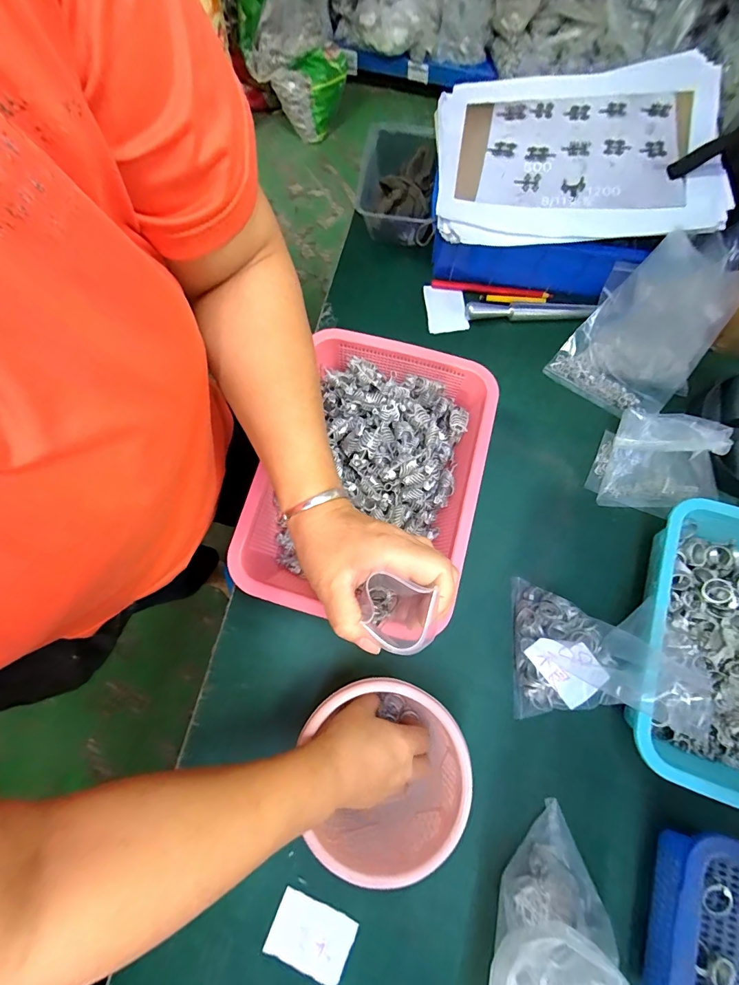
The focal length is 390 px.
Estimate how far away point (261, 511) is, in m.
0.400
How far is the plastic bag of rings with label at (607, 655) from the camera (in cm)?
38.6
